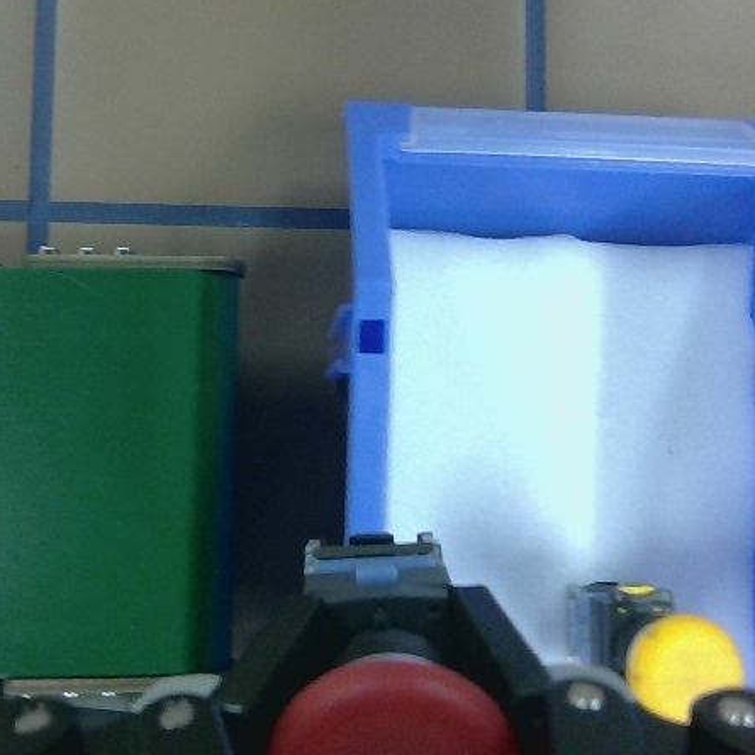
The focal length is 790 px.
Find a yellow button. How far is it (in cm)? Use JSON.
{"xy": [684, 657], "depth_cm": 25.7}
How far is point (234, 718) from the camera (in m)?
0.11
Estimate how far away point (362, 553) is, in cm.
17.3
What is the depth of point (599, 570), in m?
0.34
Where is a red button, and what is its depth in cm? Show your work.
Position in the image: (372, 704)
Edge pixels: (289, 706), (496, 706)
Size in pixels = 496 - 289 = 207 px
Actual size ≈ 3.2 cm
Distance from the camera = focal length * actual size / size in pixels = 790 * 3.2 / 207 = 12.2 cm
